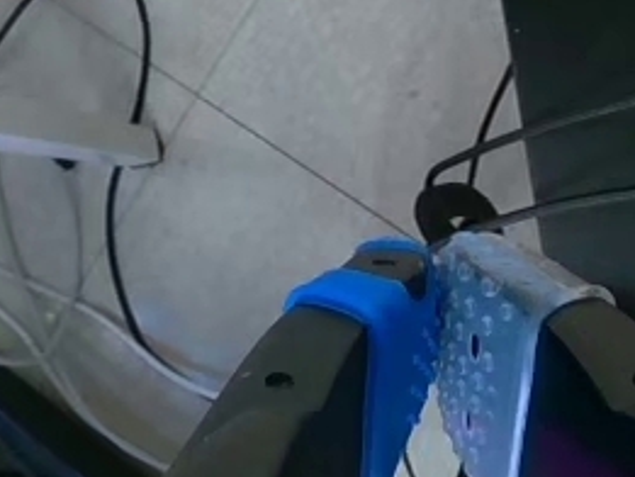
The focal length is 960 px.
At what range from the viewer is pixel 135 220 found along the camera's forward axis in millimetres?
913

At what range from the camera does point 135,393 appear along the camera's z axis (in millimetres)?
913

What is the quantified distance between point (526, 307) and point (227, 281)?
31.61 inches

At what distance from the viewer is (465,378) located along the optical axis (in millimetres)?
119

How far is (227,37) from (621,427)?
32.89 inches

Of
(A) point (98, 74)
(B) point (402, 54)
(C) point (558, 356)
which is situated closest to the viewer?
(C) point (558, 356)

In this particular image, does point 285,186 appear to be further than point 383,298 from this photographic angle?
Yes

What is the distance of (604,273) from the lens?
0.35 meters

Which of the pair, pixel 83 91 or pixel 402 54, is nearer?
pixel 402 54

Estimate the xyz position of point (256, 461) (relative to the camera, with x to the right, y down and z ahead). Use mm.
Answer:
(-5, 18, 78)

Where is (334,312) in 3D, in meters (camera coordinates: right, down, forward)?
(0.002, 0.008, 0.103)

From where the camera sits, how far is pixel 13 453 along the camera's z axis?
2.683ft

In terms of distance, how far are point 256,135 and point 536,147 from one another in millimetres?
550

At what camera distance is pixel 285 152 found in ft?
2.88

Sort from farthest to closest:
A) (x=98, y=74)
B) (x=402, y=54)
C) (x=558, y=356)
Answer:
(x=98, y=74) → (x=402, y=54) → (x=558, y=356)

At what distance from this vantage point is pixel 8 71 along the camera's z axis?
936 millimetres

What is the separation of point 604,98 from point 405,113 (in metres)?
0.51

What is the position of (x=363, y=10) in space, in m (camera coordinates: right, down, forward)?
(0.042, -0.204, 0.858)

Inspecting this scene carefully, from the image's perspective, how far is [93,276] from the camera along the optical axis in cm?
91.5

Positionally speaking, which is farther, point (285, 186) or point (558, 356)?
point (285, 186)

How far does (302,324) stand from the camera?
100 millimetres

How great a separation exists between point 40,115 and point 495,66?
0.39m
